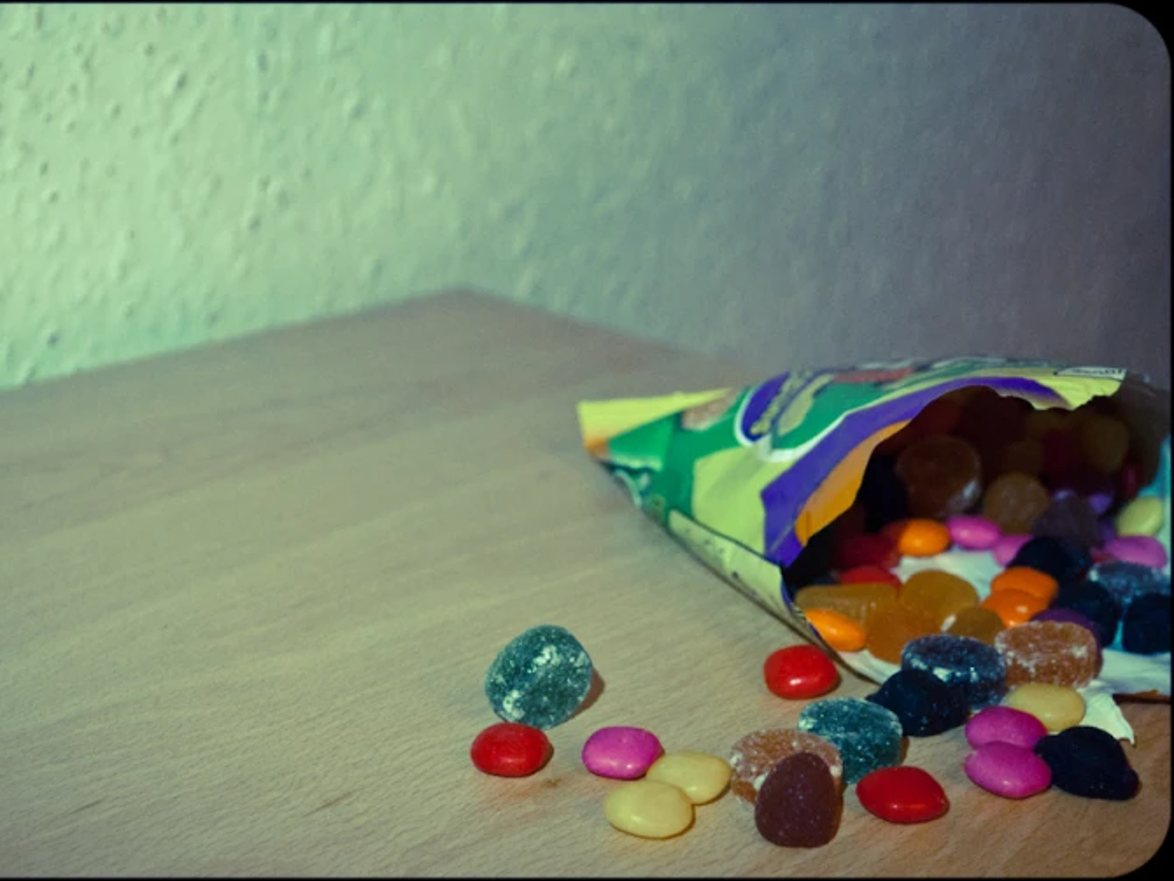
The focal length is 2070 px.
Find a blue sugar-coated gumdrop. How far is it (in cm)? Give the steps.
Pixel: (855, 732)
Edges: (805, 706), (901, 757)
Apparent span = sqrt((901 - 805)**2 + (757 - 706)**2) = 109 px
Physical span ~ 1.9 cm
Depth = focal length * physical span / apparent span = 2070 * 1.9 / 109 = 36.1 cm
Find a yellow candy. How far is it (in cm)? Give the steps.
Pixel: (693, 775)
Edges: (649, 766), (728, 782)
Apparent span = sqrt((728 - 649)**2 + (782 - 766)**2) = 81 px
Physical span ~ 1.4 cm
Depth = focal length * physical span / apparent span = 2070 * 1.4 / 81 = 35.8 cm
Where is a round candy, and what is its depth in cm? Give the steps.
Pixel: (538, 676)
Edges: (495, 710), (582, 647)
Apparent span = sqrt((582 - 495)**2 + (710 - 647)**2) = 107 px
Physical span ~ 1.9 cm
Depth = focal length * physical span / apparent span = 2070 * 1.9 / 107 = 36.8 cm
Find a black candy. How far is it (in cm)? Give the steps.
Pixel: (922, 703)
Edges: (878, 689), (969, 713)
Apparent span = sqrt((969 - 878)**2 + (713 - 689)**2) = 94 px
Physical span ~ 1.7 cm
Depth = focal length * physical span / apparent span = 2070 * 1.7 / 94 = 37.4 cm
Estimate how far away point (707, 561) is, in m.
0.431
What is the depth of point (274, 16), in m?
0.595
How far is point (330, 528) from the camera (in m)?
0.460
